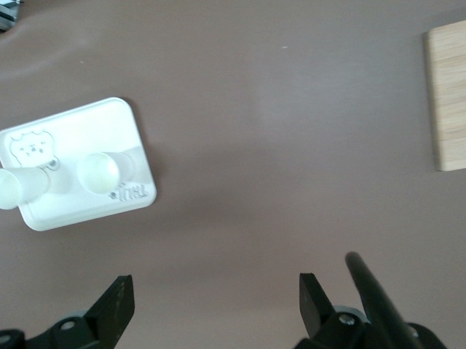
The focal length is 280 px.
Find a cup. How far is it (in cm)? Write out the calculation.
Location: (23, 185)
Edges: (24, 167), (24, 203)
Size in the image = 203 - 167 = 36 px
Actual size ≈ 7.0 cm
Depth = focal length · actual size / size in the image = 280 · 7.0 / 36 = 54.4 cm
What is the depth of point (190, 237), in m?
0.58
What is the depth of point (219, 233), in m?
0.57
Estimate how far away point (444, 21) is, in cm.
45.9
